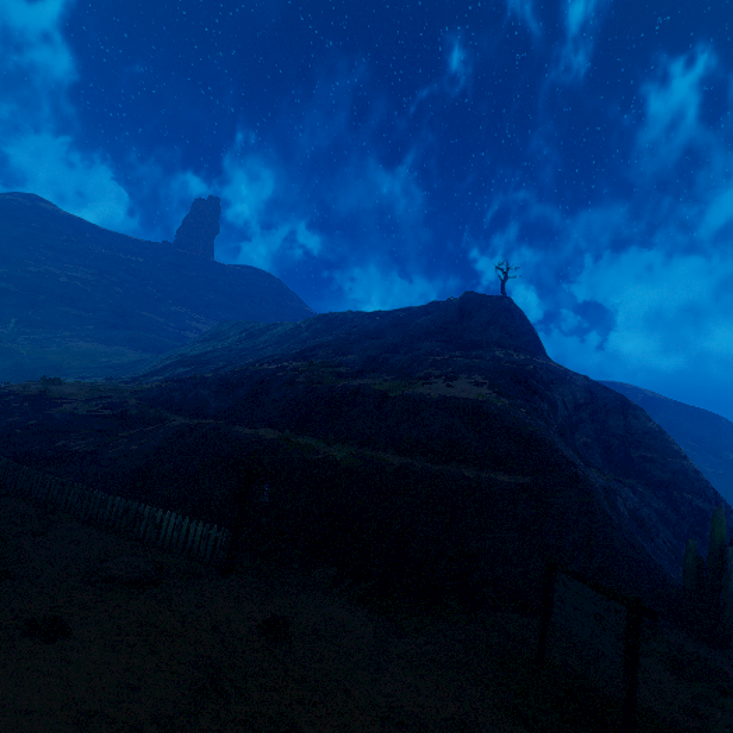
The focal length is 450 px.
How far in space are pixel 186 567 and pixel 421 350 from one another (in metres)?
26.0

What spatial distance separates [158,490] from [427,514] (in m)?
9.91

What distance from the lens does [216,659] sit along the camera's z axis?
24.0 feet

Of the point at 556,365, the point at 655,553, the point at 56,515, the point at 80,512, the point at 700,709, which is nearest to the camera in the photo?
the point at 700,709

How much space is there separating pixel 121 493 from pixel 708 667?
1831 cm

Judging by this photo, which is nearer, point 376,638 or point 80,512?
point 376,638

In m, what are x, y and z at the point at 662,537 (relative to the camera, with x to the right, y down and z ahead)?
(15.66, 9.10, 23.92)

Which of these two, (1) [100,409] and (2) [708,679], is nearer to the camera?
(2) [708,679]

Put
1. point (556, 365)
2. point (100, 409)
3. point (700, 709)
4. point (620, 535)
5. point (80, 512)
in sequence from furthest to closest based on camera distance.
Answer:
point (556, 365), point (100, 409), point (620, 535), point (80, 512), point (700, 709)

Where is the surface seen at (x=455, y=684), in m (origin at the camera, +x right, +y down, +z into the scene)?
(1.62, 5.81, 8.17)

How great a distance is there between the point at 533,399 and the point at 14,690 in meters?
24.2

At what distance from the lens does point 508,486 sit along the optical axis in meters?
15.3

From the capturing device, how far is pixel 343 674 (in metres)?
7.65

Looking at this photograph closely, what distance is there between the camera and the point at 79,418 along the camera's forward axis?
25526 millimetres

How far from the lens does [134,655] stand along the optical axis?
6.96 m

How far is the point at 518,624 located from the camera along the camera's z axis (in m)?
11.8

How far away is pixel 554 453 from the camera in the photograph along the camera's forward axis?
17.3 metres

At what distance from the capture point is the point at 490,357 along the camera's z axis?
3252cm

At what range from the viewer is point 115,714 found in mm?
5500

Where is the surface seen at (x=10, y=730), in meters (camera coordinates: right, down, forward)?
(-3.98, 4.08, 4.93)

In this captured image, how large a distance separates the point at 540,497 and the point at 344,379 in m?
15.1

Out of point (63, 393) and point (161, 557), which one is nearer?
point (161, 557)

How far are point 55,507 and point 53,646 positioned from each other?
9087 mm
